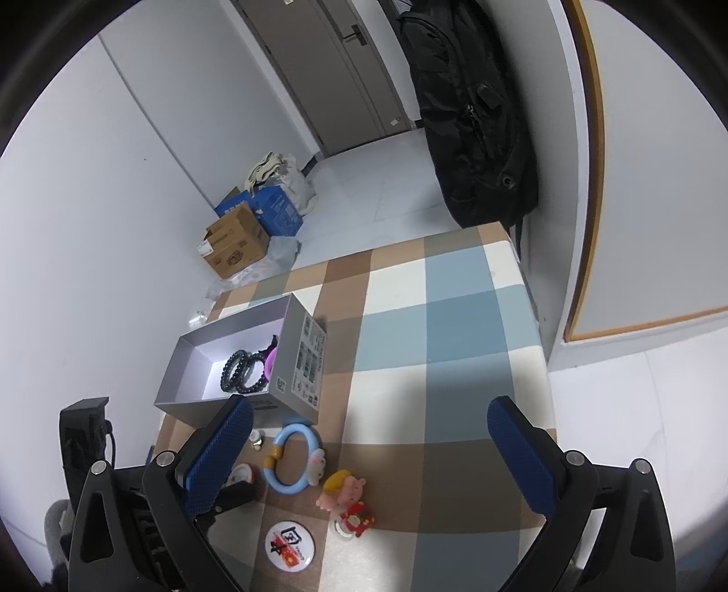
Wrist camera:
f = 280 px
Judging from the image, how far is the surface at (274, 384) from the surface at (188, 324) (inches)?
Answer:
44.0 in
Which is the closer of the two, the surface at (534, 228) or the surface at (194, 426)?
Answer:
the surface at (194, 426)
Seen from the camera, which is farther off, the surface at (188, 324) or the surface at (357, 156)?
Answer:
the surface at (357, 156)
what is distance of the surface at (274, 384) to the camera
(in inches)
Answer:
7.0 in
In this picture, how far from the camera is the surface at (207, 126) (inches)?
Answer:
43.5 in
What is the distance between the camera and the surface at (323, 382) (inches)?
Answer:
9.4 in
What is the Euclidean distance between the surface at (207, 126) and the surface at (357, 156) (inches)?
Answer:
46.4 in
